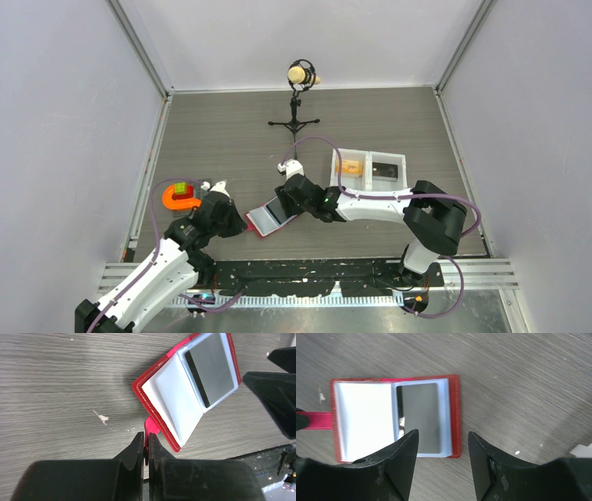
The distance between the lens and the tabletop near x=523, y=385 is 17.9 cm.
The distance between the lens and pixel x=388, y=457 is 8.3 cm.
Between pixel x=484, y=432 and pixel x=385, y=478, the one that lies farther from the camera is pixel x=484, y=432.
